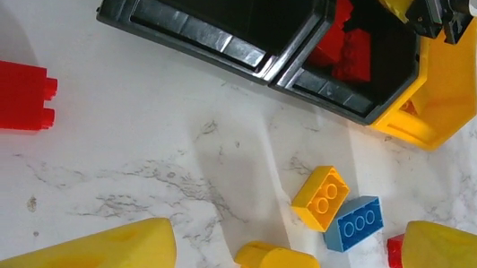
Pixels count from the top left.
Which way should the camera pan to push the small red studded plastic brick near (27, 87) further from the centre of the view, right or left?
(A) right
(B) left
A
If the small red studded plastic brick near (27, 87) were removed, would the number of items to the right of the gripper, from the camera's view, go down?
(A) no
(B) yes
A
